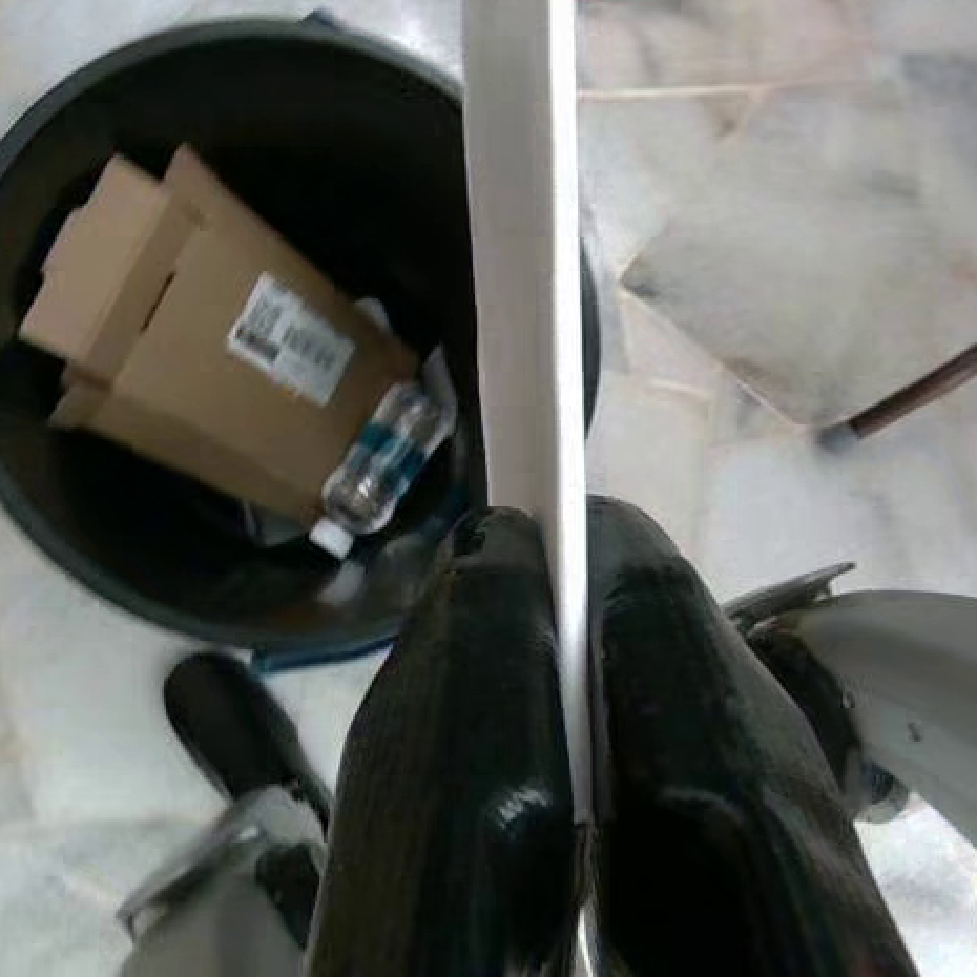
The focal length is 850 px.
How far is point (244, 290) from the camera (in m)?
0.492
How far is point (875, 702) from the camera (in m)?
0.283
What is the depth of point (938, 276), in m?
0.834
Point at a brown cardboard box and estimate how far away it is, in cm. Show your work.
Pixel: (213, 351)
Endpoints: (136, 450), (281, 236)
Size in the image = √((281 − 136)² + (450 − 236)²) = 258 px
Real size ≈ 15.2 cm
Depth = focal length × real size / size in the image = 850 × 15.2 / 258 = 50.1 cm
